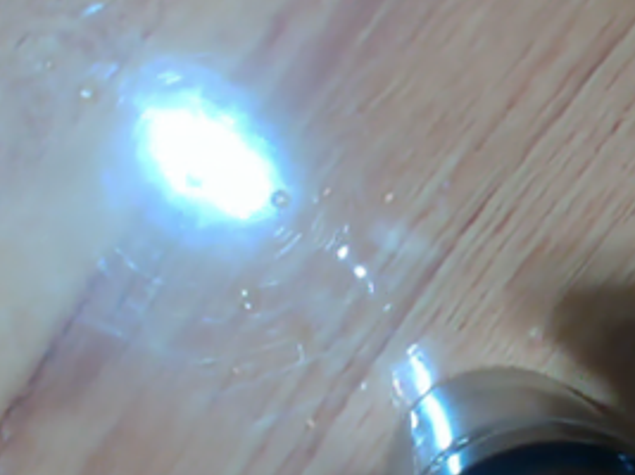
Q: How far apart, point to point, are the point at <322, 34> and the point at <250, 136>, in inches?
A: Roughly 1.3 inches.
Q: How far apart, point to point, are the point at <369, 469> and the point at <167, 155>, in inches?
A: Roughly 4.1 inches.
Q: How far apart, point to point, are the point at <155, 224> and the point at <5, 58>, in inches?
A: Roughly 2.4 inches.
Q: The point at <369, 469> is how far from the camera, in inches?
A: It's about 11.8 inches away.
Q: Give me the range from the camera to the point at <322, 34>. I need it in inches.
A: The point at <322, 34> sits about 11.8 inches away.
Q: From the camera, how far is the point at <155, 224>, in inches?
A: 11.9 inches from the camera.
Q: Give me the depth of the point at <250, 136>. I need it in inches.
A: The camera is 11.8 inches from the point at <250, 136>.
